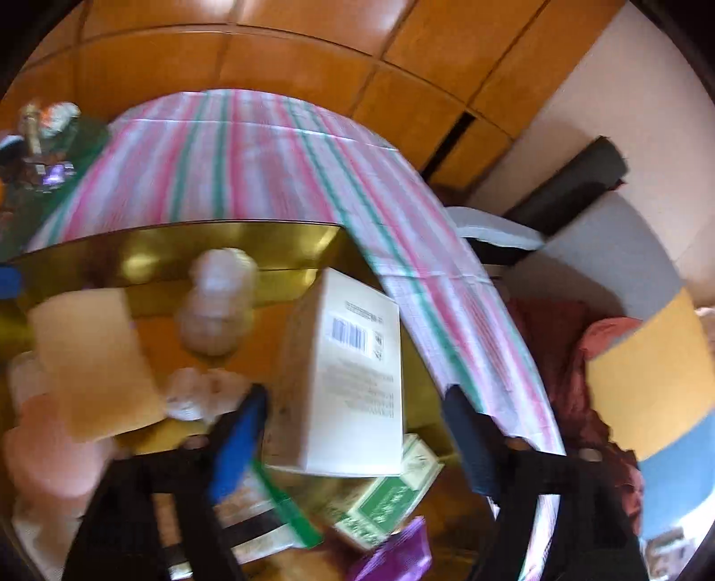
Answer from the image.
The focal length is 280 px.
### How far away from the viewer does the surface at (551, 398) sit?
41.7 centimetres

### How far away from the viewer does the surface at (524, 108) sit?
71.3 centimetres

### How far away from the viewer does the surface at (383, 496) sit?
11.7 centimetres

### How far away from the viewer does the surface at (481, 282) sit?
32.7 centimetres

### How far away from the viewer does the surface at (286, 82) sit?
48.6 centimetres

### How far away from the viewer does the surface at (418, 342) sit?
23.1 centimetres

